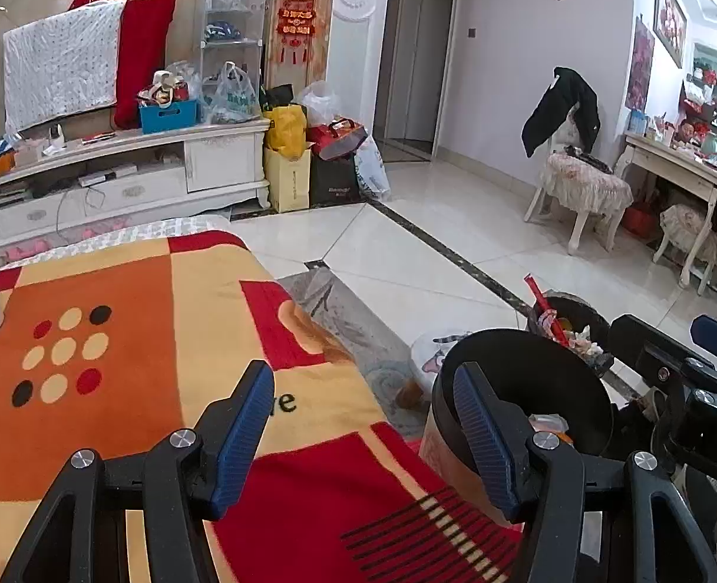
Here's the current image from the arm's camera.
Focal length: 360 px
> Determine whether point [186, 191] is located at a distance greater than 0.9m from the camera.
yes
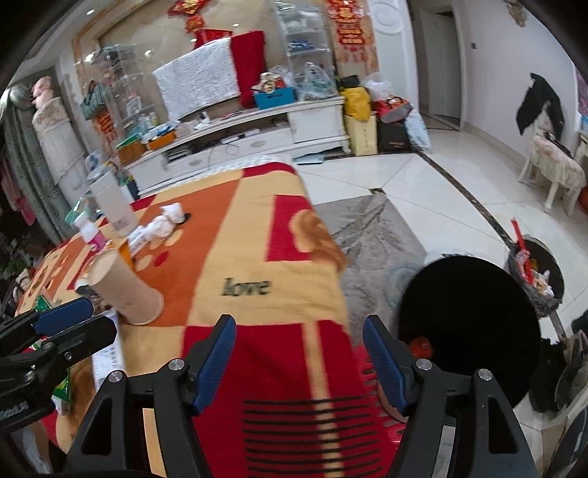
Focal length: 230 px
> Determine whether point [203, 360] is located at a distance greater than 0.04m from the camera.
yes
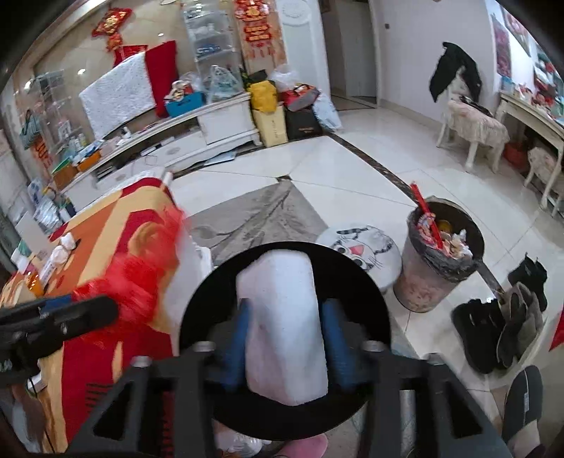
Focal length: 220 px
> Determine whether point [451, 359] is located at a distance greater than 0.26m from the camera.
yes
